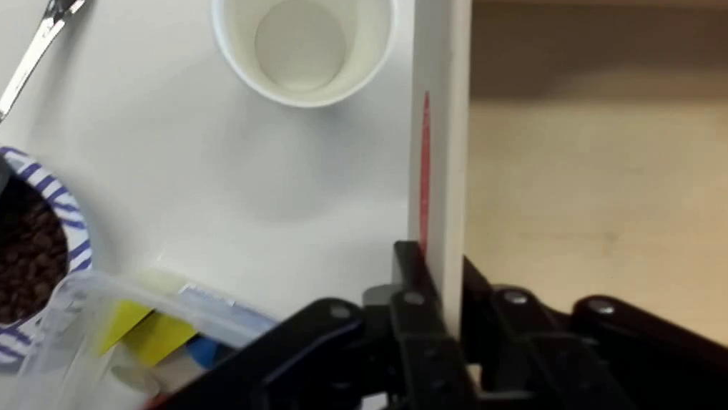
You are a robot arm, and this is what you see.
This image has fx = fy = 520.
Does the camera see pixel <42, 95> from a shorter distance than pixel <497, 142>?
no

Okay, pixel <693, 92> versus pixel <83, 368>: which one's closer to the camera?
pixel <693, 92>

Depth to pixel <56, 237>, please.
approx. 33.9 cm

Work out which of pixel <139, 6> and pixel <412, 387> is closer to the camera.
pixel <412, 387>

